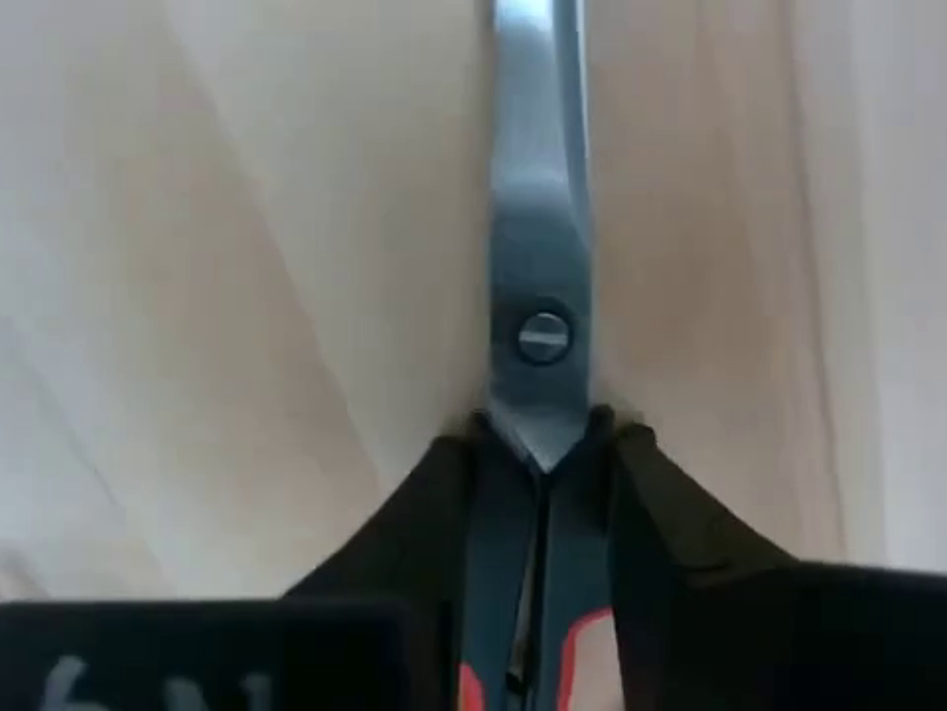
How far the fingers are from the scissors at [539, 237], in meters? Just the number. 0.042
